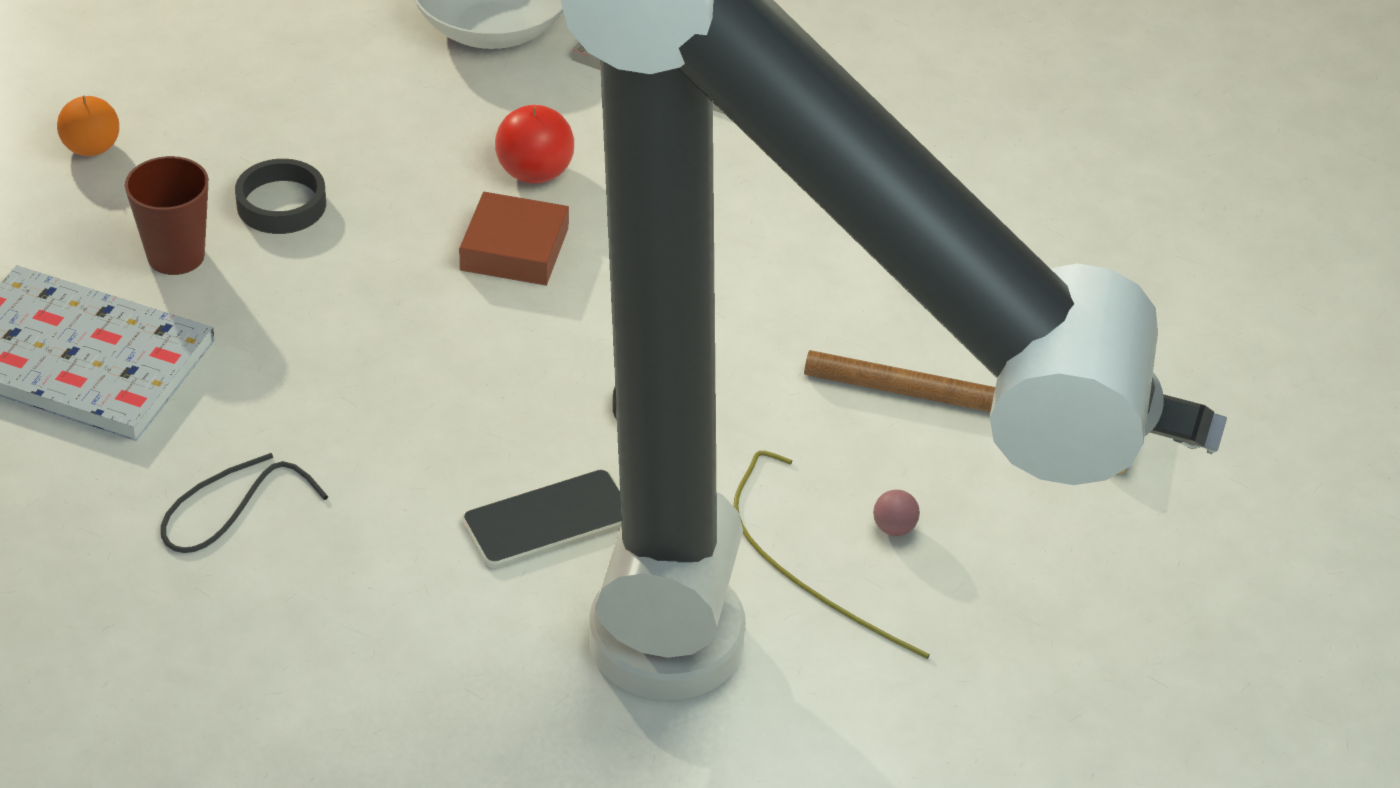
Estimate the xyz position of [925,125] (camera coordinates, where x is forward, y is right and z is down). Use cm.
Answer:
(288.3, 24.4, -29.1)

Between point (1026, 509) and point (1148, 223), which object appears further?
point (1148, 223)

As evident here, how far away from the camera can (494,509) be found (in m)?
2.442

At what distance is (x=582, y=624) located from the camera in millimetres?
2359

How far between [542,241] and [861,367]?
35.4 centimetres

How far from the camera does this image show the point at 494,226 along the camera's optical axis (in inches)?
105.78

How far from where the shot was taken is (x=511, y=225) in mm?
2689

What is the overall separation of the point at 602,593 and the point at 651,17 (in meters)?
0.602

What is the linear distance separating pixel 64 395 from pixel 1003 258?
1072mm

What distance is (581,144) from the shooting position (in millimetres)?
2835

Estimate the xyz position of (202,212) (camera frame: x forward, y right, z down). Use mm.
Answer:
(2622, -490, -179)

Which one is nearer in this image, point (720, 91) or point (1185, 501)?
point (720, 91)

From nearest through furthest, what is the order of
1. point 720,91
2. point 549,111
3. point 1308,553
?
point 720,91
point 1308,553
point 549,111

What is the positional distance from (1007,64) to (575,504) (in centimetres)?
83.4

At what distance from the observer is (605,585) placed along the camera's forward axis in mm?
2226

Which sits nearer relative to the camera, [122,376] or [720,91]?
[720,91]

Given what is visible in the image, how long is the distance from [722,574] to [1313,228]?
88.8 cm

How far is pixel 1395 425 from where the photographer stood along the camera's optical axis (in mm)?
2583

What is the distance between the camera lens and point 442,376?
2575mm

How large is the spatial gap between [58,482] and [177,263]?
0.972ft

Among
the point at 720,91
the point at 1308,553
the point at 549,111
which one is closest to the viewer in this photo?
the point at 720,91

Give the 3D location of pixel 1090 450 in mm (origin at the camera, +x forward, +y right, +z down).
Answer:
(1808, 265, 38)

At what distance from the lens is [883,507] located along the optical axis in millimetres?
2427
